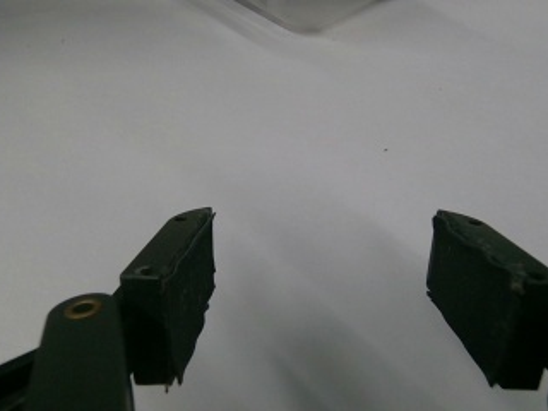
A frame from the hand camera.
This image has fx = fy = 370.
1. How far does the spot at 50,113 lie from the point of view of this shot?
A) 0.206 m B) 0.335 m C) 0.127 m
A) 0.206 m
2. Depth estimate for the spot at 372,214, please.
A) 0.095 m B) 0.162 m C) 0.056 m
B) 0.162 m
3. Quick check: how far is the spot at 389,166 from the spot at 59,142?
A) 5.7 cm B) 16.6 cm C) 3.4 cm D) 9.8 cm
B) 16.6 cm
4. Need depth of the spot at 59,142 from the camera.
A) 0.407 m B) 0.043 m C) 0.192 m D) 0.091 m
C) 0.192 m
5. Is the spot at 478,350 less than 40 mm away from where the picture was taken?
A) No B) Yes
A) No
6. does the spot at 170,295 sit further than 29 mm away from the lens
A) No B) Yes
B) Yes
